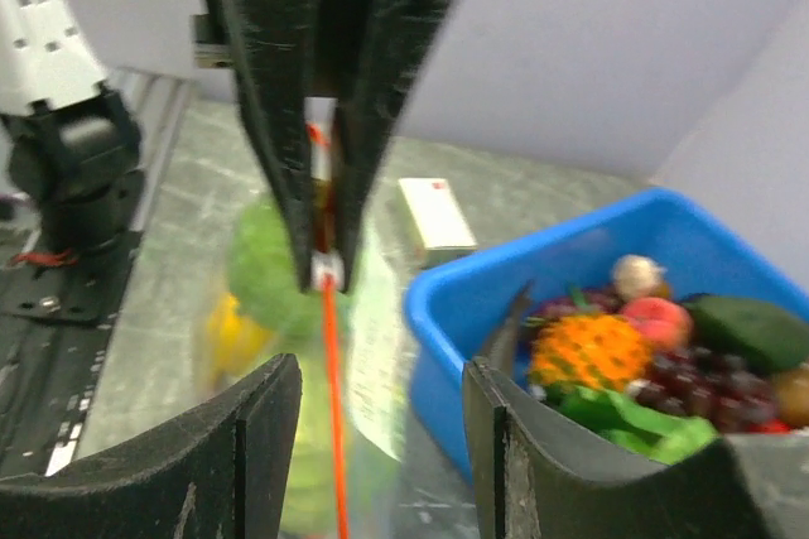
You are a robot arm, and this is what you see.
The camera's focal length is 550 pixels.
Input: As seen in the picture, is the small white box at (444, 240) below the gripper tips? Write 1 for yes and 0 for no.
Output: 0.
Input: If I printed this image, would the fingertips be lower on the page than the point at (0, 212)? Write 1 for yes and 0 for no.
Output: 1.
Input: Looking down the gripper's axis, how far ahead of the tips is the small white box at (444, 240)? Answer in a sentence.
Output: Depth-wise, along the approach, the small white box lies in front of the fingers by 13.4 inches.
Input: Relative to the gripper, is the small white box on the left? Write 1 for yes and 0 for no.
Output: 0
